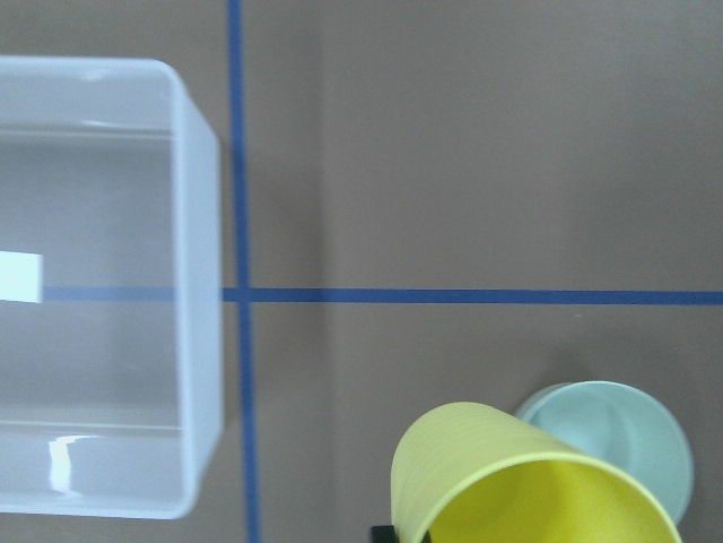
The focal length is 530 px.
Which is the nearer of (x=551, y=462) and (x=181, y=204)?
(x=551, y=462)

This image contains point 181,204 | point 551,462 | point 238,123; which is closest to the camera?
point 551,462

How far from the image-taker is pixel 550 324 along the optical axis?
0.38 m

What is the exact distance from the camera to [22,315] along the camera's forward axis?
37.6 cm

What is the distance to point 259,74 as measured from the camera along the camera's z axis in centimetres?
37.3

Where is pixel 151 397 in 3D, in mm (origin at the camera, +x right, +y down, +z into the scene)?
(-151, 88, 378)

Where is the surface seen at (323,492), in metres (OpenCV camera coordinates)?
(-0.028, 0.158, 0.381)

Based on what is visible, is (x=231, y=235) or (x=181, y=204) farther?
(x=231, y=235)

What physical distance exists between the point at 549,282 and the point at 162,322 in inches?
11.02

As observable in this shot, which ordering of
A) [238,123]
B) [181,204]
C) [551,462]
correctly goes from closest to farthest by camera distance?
[551,462] → [181,204] → [238,123]

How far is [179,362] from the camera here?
1.238 feet

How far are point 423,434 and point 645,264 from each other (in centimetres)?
26.1

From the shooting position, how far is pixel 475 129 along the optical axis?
37.6 cm

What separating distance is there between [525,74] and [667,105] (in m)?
0.10

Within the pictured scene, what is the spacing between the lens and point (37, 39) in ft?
1.22

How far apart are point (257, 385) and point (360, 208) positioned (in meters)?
0.15

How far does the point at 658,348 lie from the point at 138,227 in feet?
1.26

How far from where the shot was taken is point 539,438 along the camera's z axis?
0.18 m

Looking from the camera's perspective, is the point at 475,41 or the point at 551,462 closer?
the point at 551,462

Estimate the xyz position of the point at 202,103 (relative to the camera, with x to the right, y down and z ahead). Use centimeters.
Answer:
(-11.3, -12.1, 37.3)

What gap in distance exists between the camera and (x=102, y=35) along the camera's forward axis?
37.1 centimetres

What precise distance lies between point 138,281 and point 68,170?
0.09 metres

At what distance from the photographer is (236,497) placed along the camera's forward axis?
381mm
